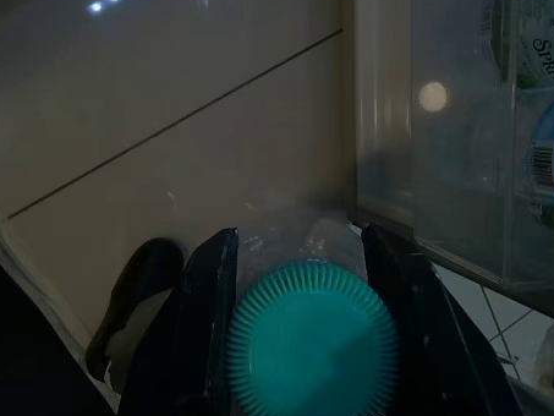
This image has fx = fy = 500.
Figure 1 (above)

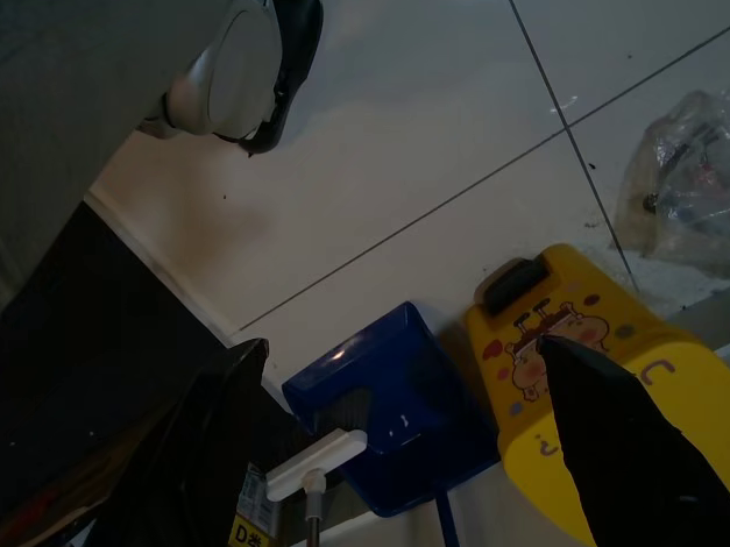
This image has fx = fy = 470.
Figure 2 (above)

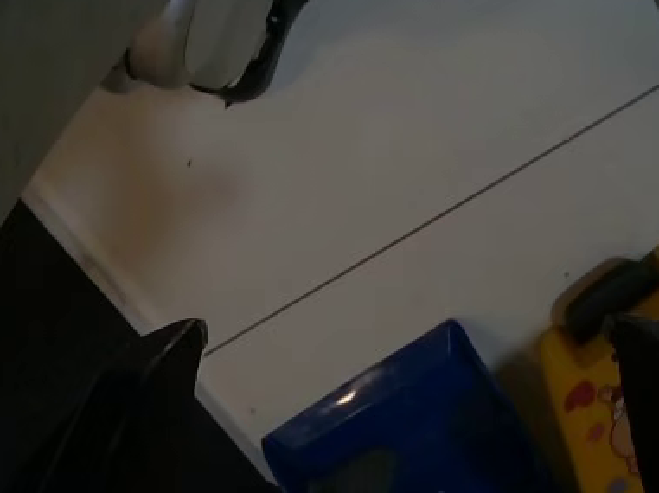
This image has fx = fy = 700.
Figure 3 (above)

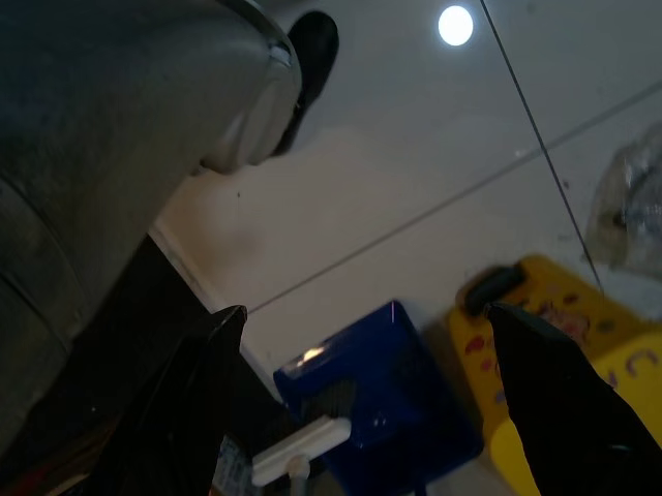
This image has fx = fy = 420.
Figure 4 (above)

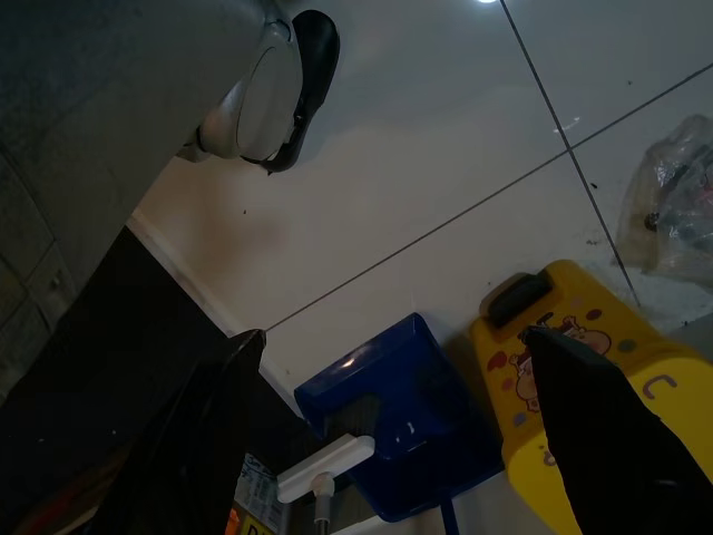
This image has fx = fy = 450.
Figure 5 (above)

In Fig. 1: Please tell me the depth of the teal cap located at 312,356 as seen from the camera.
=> Approximately 8.0 centimeters.
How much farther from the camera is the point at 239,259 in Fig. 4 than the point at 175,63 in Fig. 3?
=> 41.4 centimeters.
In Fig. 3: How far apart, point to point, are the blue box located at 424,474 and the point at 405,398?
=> Approximately 10.1 centimeters.
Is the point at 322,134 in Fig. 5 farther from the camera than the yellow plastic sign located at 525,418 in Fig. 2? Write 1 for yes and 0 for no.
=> 1
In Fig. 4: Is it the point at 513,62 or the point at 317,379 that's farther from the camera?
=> The point at 317,379.
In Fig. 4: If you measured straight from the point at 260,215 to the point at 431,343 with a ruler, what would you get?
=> Approximately 36.7 centimeters.
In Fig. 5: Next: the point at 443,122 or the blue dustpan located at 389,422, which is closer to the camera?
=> The point at 443,122.
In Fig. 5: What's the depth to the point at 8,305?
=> Approximately 9.3 centimeters.
